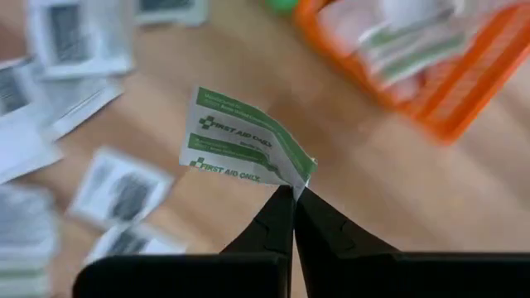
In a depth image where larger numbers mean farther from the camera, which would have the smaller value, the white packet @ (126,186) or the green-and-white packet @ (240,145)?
the green-and-white packet

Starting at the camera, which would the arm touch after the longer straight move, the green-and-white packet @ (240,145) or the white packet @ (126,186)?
the white packet

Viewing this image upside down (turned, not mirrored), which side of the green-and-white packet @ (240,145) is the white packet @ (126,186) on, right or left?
right

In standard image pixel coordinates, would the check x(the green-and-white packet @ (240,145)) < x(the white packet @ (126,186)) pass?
no

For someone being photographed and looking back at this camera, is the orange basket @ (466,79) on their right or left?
left

